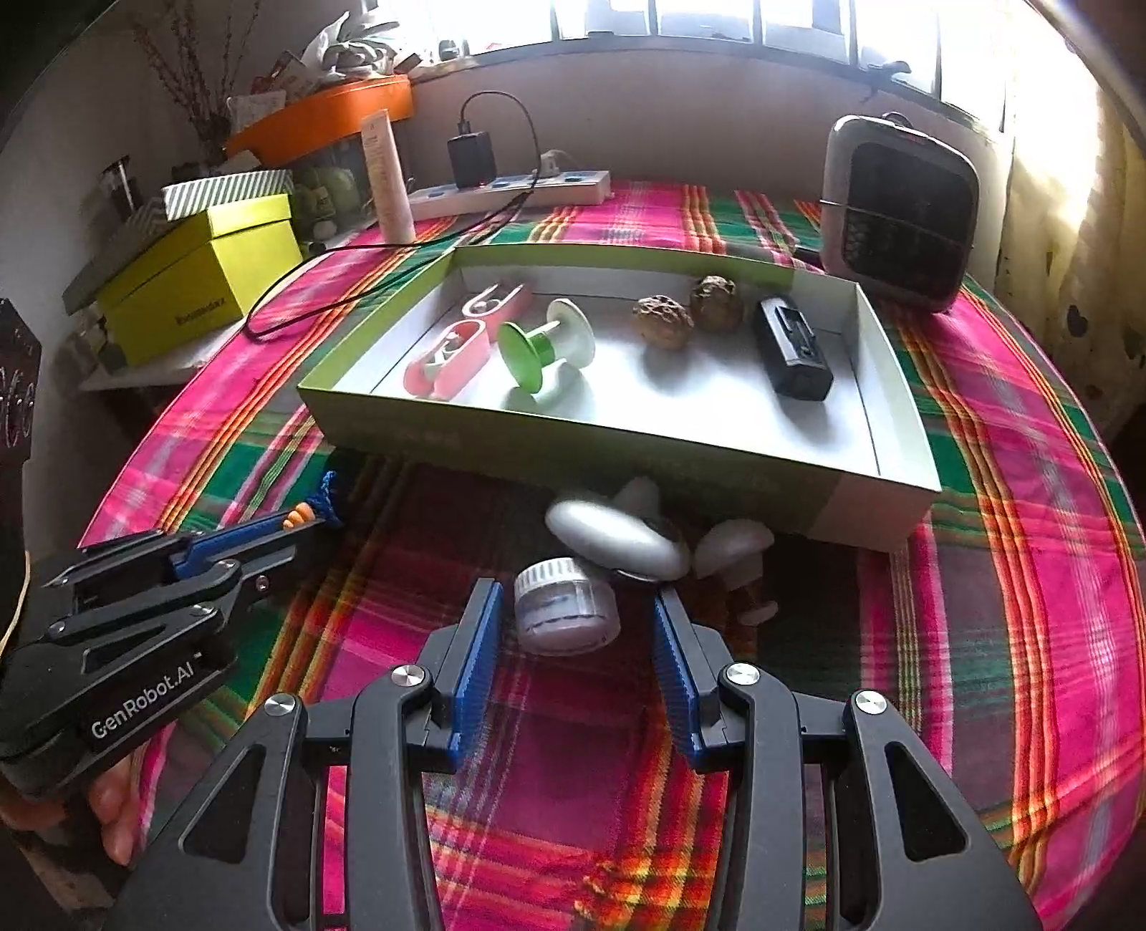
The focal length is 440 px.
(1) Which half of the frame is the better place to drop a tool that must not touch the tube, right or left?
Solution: right
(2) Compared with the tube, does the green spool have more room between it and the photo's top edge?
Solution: yes
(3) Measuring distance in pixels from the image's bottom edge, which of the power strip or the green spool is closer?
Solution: the green spool
